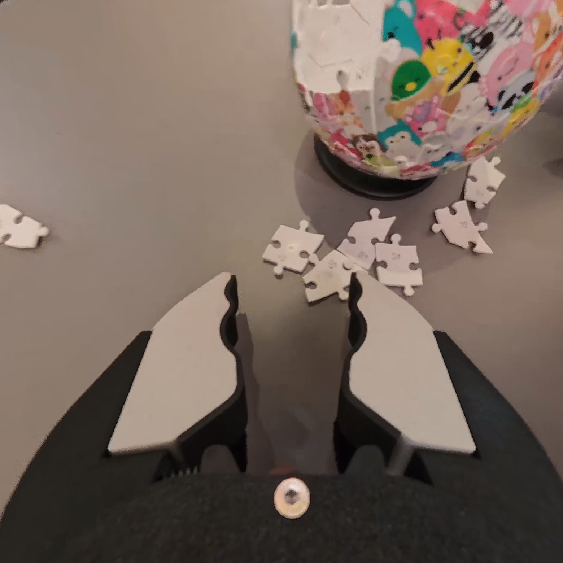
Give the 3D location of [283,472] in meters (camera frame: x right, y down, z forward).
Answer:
(0.002, 0.096, 0.141)

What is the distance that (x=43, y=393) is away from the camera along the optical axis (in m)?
0.15

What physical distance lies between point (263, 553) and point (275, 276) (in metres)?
0.14

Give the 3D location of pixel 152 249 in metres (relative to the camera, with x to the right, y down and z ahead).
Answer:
(-0.077, -0.019, 0.182)

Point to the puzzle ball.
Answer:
(456,73)

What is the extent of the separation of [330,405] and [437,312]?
0.08 metres

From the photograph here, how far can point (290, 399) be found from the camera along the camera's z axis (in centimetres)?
15.3

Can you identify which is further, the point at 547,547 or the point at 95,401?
the point at 95,401

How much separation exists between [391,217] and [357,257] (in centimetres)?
3.6

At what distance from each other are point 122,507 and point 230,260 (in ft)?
0.46

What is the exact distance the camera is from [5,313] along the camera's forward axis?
16.9cm

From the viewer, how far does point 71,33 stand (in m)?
0.24

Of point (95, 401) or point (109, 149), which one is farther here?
point (109, 149)

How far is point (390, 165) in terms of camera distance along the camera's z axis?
0.14 metres

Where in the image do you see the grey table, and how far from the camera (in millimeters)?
[118, 118], 215 millimeters

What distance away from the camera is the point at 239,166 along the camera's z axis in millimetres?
202

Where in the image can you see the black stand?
(370, 182)

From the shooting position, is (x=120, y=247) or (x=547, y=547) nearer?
(x=547, y=547)

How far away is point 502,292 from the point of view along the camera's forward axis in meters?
0.17

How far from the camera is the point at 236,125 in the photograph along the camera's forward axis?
21.4 cm
